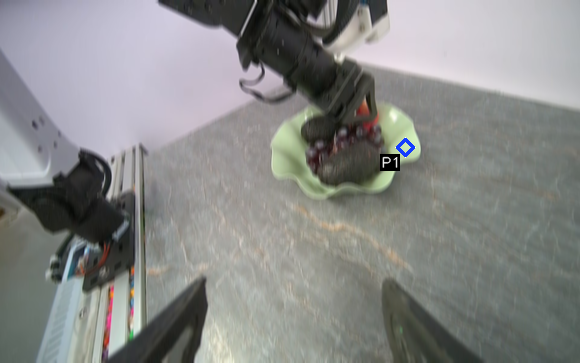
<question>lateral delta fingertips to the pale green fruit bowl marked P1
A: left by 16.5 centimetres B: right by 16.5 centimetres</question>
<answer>B</answer>
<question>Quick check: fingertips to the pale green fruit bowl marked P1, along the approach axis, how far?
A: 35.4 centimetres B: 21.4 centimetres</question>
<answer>B</answer>
